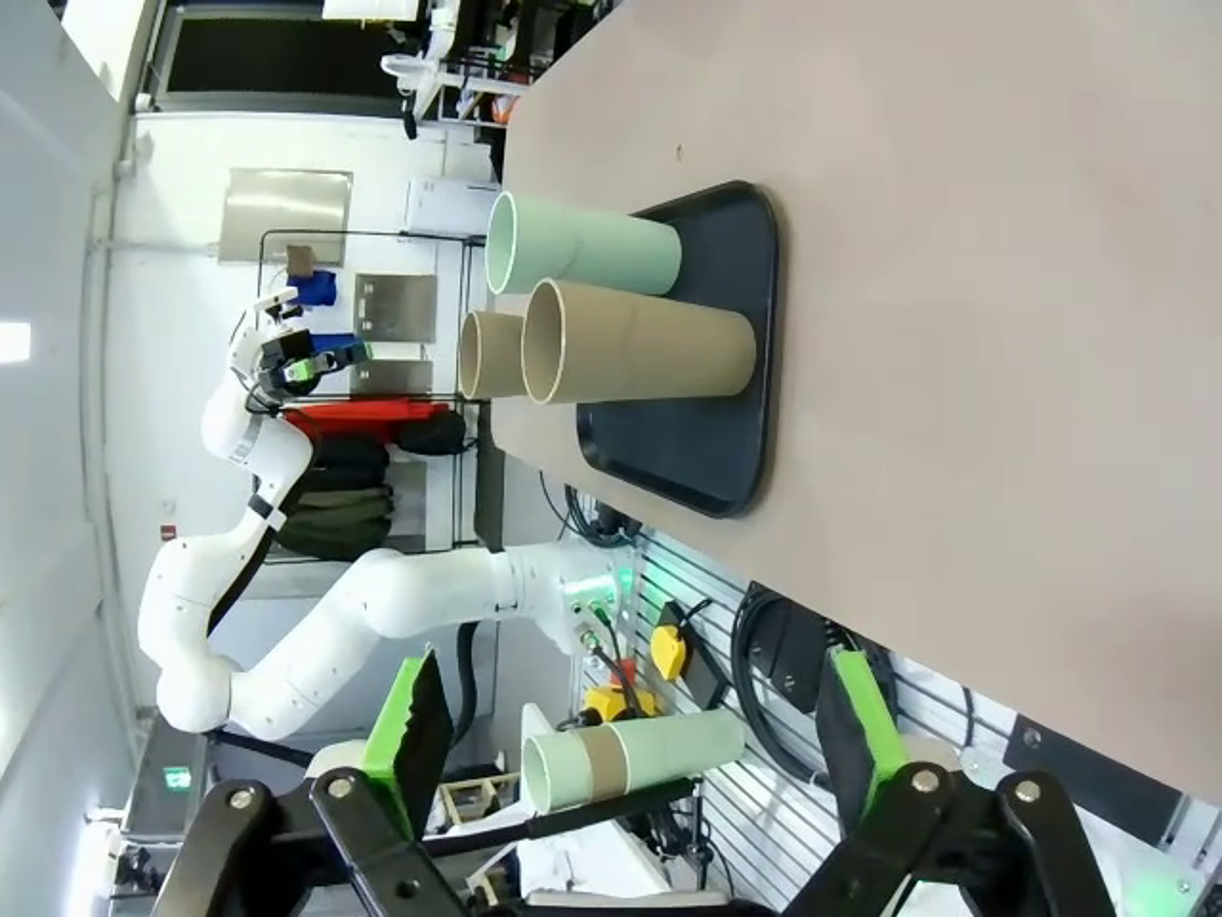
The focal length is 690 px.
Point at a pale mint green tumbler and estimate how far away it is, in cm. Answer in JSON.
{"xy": [541, 237], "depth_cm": 52.0}
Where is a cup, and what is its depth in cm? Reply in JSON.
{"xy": [596, 342], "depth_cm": 43.5}
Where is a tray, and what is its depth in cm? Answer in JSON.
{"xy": [694, 449], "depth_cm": 58.6}
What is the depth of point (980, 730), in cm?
47.2
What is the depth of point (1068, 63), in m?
0.248
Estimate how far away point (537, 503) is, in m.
3.561
